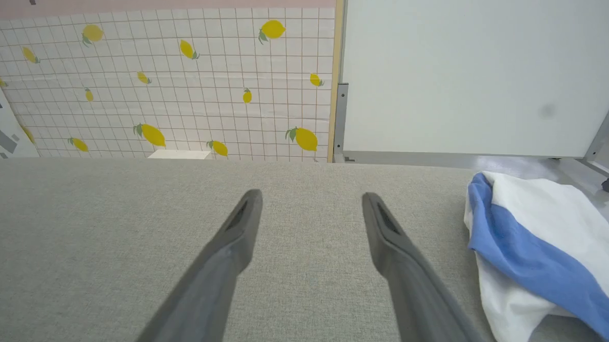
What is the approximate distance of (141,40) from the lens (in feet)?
2.630

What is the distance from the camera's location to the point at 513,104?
99.0 centimetres

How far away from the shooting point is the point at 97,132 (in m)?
0.990

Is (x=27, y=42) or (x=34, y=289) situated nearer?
(x=34, y=289)

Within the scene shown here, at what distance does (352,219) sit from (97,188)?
36.2 cm

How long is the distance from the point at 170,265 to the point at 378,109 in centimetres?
96.8

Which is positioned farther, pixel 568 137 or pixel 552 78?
pixel 568 137

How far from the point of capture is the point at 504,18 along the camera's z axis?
848 mm

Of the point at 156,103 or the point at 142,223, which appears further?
the point at 156,103

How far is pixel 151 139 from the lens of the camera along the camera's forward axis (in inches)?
38.80

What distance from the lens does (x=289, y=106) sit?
2.901 ft

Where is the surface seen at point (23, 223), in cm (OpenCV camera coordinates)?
(-33.7, 6.3, 28.3)

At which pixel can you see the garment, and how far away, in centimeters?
(532, 257), 20.7 centimeters

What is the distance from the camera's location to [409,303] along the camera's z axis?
0.214 feet

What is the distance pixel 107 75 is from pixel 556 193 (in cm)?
119.5

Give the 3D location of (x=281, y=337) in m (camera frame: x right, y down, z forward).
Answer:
(-0.017, 0.124, 0.184)

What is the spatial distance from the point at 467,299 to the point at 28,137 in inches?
61.87

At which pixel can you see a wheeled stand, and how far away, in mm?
(486, 73), 942 mm

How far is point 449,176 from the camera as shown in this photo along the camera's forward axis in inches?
16.38
